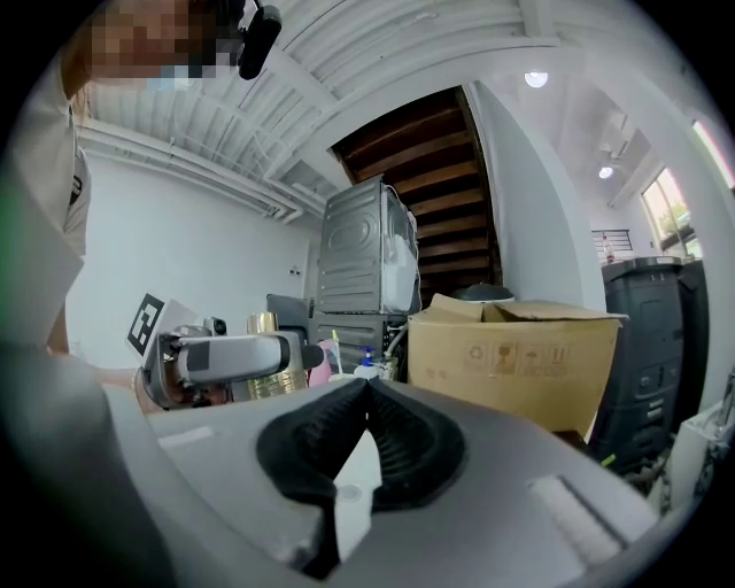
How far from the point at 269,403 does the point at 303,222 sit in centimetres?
307.4

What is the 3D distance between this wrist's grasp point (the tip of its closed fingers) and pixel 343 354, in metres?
0.858

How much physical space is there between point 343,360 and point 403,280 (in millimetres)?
542

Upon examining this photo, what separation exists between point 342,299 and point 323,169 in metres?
1.498

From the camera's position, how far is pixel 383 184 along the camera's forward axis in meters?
0.944

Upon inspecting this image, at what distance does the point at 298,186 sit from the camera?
1737 mm

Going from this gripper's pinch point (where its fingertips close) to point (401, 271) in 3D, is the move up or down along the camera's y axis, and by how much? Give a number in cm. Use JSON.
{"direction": "up", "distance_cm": 17.2}

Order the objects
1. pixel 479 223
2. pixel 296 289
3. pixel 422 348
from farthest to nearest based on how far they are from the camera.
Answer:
pixel 296 289 → pixel 479 223 → pixel 422 348

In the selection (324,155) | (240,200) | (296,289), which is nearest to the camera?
(324,155)

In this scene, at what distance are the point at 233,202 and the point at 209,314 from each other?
56.60 inches

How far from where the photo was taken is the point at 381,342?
0.801 m

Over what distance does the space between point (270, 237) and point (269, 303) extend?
0.975 metres

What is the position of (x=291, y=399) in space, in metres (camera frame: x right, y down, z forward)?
(-0.035, 0.049, 0.069)

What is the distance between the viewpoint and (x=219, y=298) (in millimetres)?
1658

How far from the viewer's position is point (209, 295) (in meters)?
1.562

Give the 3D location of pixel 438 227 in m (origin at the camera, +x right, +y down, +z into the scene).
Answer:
(0.768, -0.723, 1.764)

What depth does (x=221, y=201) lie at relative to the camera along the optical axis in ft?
5.385

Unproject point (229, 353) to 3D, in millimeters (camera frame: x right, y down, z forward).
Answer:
(-89, 38, 91)

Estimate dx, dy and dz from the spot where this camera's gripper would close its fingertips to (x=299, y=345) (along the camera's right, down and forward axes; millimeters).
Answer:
(-56, -6, 43)

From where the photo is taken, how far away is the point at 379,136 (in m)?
1.237

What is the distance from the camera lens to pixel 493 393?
0.312 m

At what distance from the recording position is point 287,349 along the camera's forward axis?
100mm

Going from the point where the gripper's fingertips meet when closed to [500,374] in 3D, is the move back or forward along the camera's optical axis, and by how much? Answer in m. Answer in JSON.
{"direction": "forward", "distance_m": 0.200}

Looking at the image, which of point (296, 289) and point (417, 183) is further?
point (296, 289)

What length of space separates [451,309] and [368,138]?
1.664 m

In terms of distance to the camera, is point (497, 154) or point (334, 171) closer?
point (497, 154)

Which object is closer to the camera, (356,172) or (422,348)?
(422,348)
